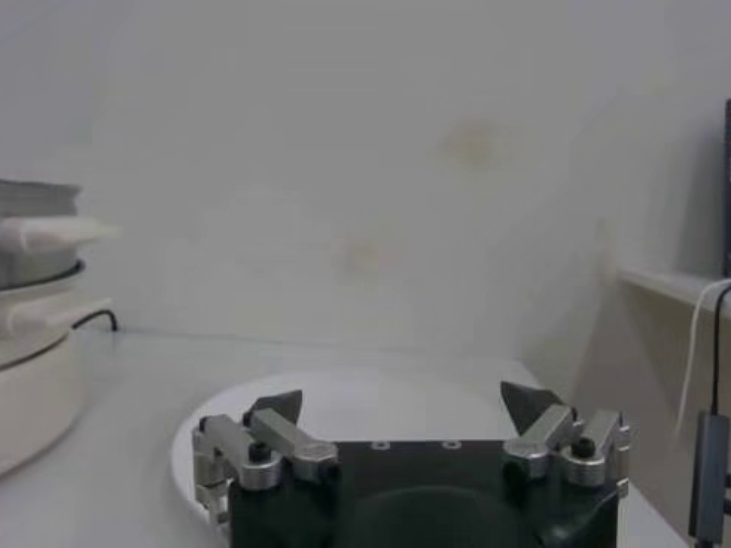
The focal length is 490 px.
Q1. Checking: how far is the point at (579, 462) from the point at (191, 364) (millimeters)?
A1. 583 millimeters.

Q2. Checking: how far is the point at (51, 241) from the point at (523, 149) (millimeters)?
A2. 603 millimeters.

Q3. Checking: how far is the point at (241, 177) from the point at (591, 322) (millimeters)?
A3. 579 millimeters.

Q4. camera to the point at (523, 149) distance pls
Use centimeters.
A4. 71.7 centimeters.

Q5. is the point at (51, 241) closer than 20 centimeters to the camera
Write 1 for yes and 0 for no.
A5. 0

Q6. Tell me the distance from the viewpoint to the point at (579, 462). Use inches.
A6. 5.7 inches.

